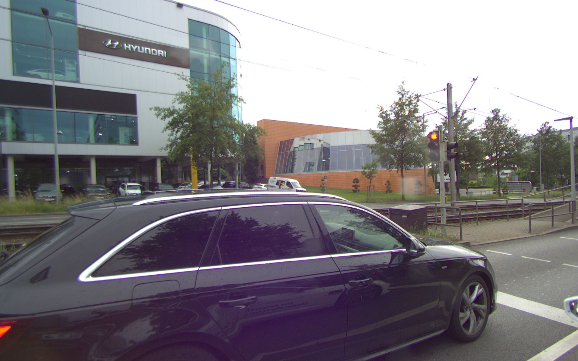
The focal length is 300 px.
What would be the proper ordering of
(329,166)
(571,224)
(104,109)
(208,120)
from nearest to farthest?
(571,224)
(208,120)
(104,109)
(329,166)

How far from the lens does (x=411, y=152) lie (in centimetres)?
3850

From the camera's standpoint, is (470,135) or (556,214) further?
(470,135)

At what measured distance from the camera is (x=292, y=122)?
222ft

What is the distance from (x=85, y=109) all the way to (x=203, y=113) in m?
14.5

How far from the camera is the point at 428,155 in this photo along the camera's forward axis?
825 centimetres

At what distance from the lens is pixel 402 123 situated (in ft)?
113

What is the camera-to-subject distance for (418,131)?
3614cm

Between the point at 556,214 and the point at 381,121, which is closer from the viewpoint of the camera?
the point at 556,214

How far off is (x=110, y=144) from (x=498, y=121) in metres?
55.7

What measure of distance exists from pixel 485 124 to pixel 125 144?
53.1 meters

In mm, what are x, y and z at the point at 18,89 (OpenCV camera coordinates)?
(-23851, -7852, 25948)

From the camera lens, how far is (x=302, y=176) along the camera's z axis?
56.9 m

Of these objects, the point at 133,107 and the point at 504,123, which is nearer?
the point at 133,107

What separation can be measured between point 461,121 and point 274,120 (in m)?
36.3

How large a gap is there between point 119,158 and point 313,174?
31.5 m

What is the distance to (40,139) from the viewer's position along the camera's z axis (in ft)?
88.0

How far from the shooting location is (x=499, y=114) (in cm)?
4862

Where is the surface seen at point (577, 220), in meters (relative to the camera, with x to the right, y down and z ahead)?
(11.27, 1.42, 11.65)

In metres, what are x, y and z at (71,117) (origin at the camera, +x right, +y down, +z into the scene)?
(-20.85, -5.98, 28.08)

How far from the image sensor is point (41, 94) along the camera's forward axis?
2681 centimetres

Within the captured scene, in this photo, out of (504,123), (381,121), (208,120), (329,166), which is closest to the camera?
(208,120)

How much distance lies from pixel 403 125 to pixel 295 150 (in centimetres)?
2663
